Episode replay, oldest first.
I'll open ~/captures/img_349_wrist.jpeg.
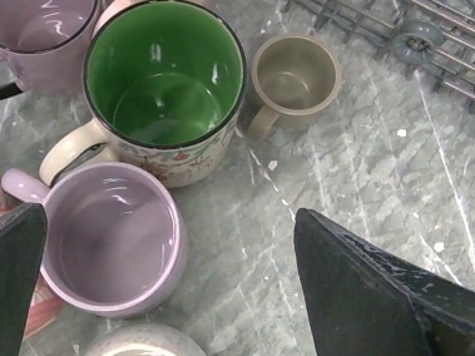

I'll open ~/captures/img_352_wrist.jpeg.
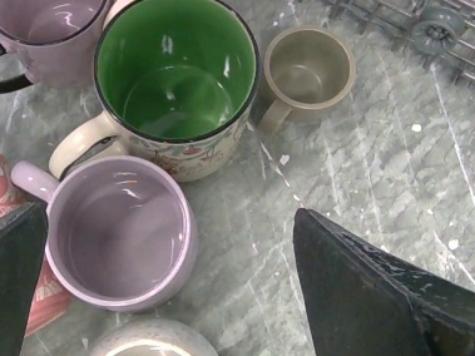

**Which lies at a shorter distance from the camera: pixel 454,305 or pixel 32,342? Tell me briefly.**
Pretty sure it's pixel 454,305.

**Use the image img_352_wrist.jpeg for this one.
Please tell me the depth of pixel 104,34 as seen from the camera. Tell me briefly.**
Around 11.3 inches.

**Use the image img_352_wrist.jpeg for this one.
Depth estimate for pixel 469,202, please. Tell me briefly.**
Approximately 16.1 inches.

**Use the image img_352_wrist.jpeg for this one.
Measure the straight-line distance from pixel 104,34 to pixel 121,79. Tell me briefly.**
Looks like 1.9 inches.

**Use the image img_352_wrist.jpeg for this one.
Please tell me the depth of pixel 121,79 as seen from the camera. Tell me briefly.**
It's 13.1 inches away.

